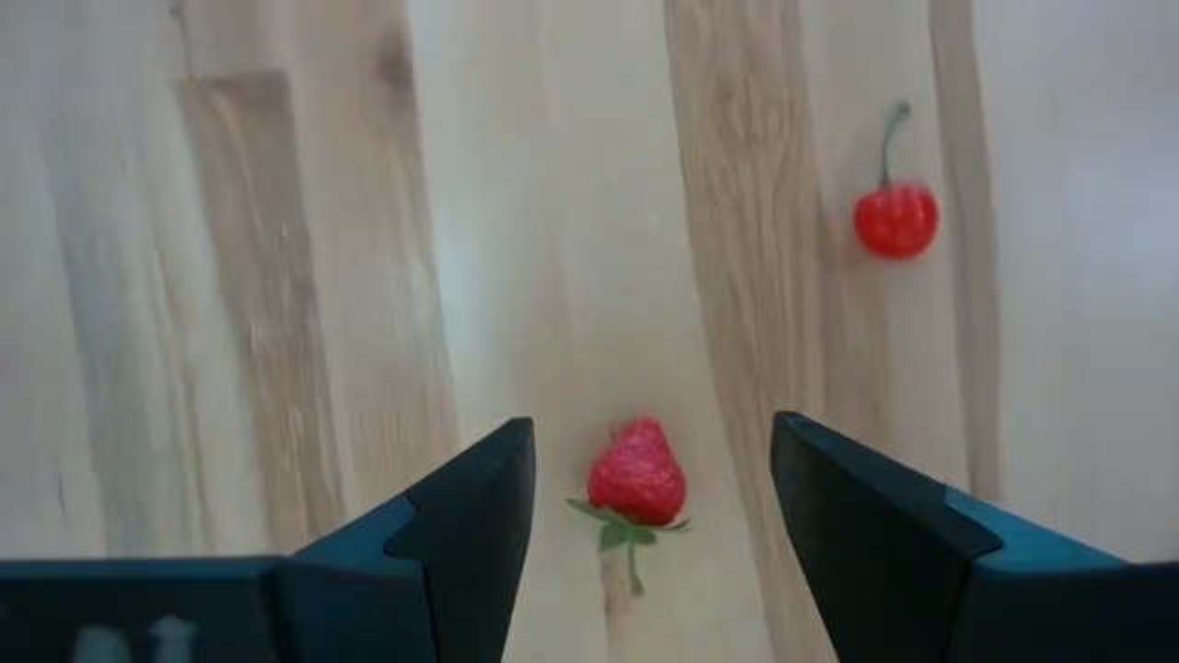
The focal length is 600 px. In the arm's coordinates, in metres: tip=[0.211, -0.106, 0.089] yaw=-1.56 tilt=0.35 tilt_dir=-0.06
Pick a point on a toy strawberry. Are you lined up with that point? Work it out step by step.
Toy strawberry: at (636, 474)
Where the gripper would land: (618, 393)
Gap right in the picture: about 0.005 m
Gap up in the picture: about -0.025 m
Picture right, in the arm's axes = (cos(yaw), sin(yaw)) = (cos(-1.56), sin(-1.56)) = (0.011, -1.000)
Picture up, in the arm's axes = (-sin(yaw), cos(yaw)) = (1.000, 0.011)
Move = gap right * picture right + gap up * picture up = 0.005 * (0.011, -1.000) + (-0.025) * (1.000, 0.011) = (-0.025, -0.005) m
Target = tip + move = (0.211, -0.106) + (-0.025, -0.005) = (0.186, -0.111) m
Distance to move = sqrt((-0.025)^2 + (-0.005)^2) = 0.025 m
Lined up (within 0.02 m)? 0.025 >= 0.02, so no
